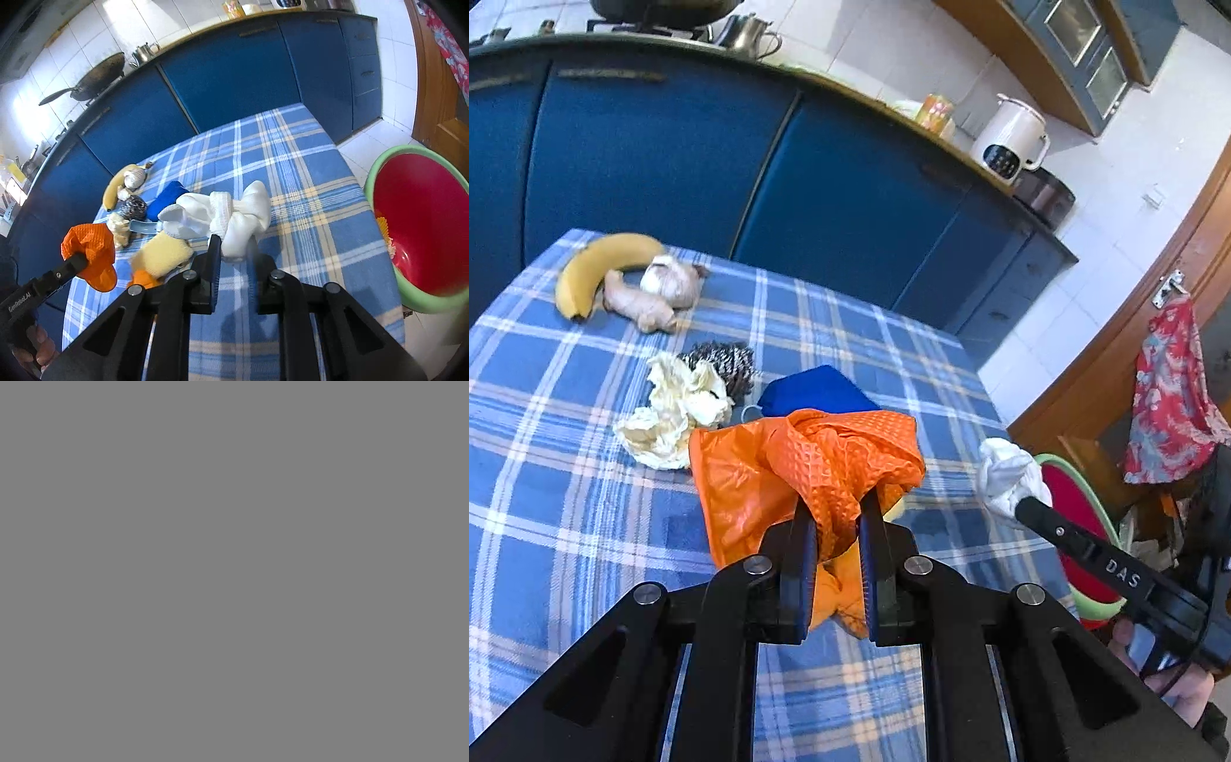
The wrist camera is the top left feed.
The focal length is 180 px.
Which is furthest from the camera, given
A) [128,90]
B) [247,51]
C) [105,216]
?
[247,51]

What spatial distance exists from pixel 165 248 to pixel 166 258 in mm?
12

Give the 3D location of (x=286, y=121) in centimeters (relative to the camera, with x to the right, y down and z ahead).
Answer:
(9.8, -13.4, 30.2)

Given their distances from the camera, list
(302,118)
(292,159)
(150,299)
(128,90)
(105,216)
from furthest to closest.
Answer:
(128,90), (105,216), (302,118), (292,159), (150,299)

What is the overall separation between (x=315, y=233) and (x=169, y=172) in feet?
0.93

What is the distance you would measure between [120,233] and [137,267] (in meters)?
0.09

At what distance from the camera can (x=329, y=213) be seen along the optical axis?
0.538ft

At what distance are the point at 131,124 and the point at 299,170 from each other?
57.1 cm

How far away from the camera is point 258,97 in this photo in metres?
0.61

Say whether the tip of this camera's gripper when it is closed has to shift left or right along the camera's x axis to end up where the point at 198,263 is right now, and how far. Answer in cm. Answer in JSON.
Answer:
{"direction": "left", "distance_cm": 1.9}

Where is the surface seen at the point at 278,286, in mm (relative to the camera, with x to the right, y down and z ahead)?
(19, 39, 68)

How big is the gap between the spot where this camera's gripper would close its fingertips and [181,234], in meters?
0.04

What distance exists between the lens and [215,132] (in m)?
0.37

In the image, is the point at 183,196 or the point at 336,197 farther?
the point at 336,197

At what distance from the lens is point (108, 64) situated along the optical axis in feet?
1.49

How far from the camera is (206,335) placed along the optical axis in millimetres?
129

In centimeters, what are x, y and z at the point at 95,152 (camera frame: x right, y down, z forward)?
(-51.8, -15.6, 51.5)

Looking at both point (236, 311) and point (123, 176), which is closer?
point (236, 311)

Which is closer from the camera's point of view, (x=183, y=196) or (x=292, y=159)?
(x=183, y=196)

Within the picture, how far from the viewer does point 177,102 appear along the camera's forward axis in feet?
1.75

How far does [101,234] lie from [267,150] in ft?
0.81

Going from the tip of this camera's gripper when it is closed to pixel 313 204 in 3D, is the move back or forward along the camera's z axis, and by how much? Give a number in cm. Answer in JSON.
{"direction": "forward", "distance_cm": 4.8}

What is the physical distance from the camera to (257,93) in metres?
0.60

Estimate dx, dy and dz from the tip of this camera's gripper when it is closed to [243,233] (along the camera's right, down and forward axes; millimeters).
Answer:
(5, -12, -20)

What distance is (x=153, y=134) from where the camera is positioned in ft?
1.88

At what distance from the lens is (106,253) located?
0.469 feet

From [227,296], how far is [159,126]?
0.59 meters
